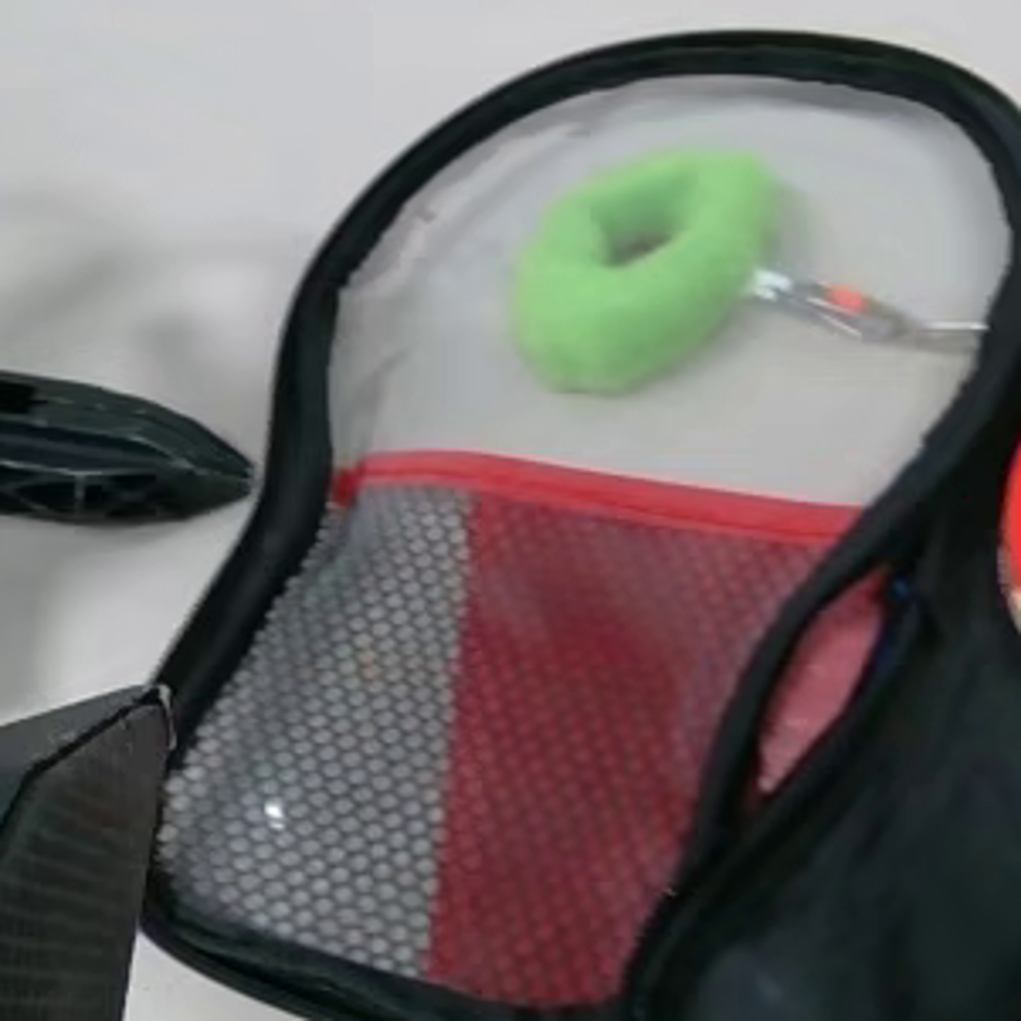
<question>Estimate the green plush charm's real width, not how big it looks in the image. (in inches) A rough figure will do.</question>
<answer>The green plush charm: about 3 inches.</answer>
